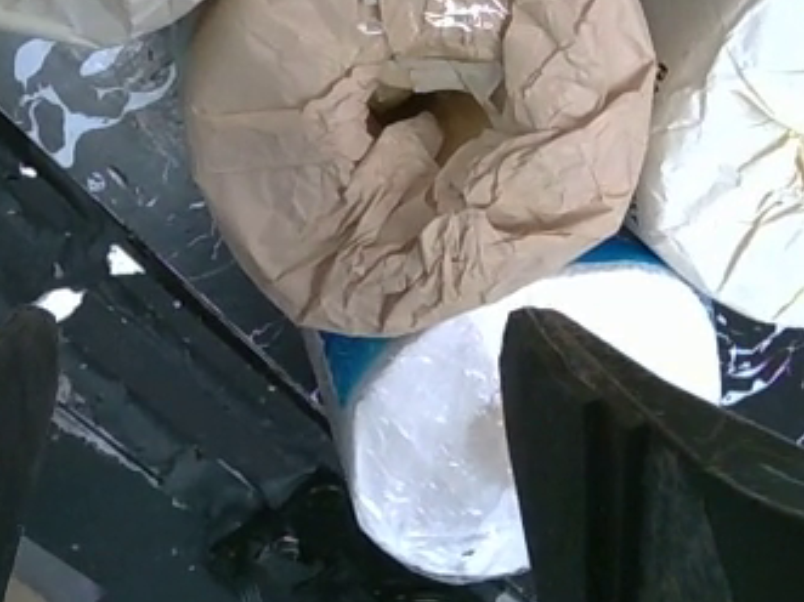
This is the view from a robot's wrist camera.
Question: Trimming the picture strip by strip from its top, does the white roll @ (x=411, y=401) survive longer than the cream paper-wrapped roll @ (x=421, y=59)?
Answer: Yes

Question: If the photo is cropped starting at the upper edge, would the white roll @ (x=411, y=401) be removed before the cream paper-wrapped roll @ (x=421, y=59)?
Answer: No

